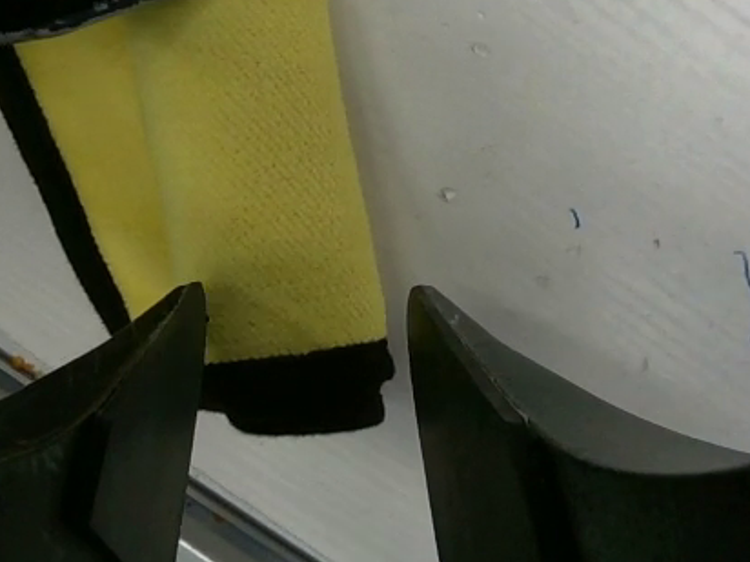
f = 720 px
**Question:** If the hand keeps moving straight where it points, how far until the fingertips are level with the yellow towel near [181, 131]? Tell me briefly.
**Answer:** 3.3 centimeters along the approach axis.

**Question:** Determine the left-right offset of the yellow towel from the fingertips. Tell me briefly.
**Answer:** Best guess: 2.7 centimeters to the left.

